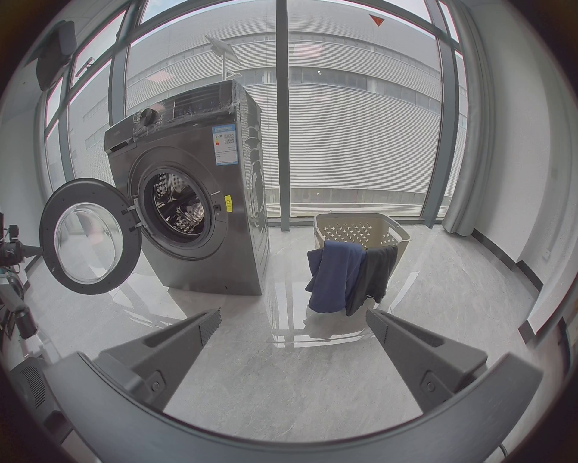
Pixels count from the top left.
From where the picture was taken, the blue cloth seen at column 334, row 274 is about 502 mm away.
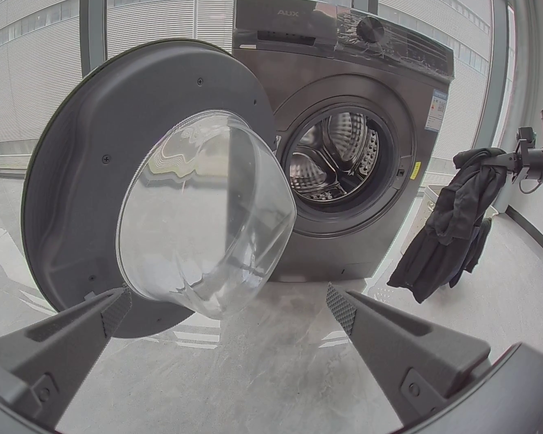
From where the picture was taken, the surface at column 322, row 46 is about 352 mm away.
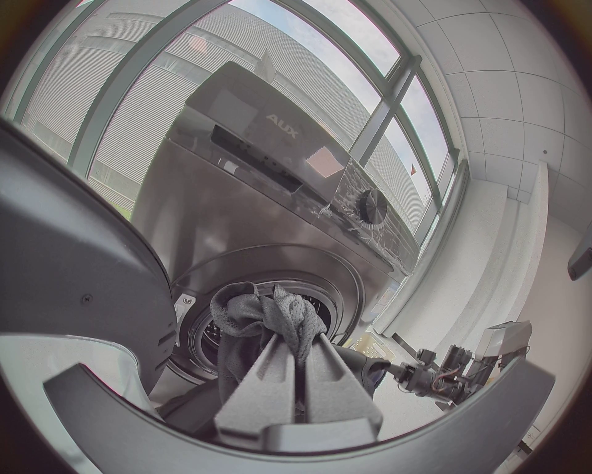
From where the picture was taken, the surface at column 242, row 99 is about 136 mm away.
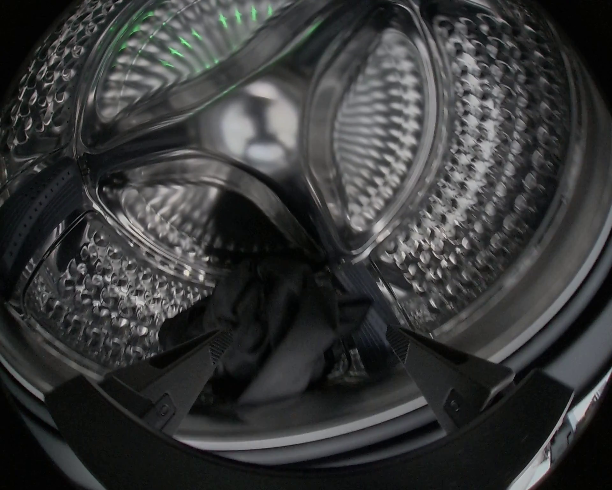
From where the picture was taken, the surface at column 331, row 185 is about 186 mm away.
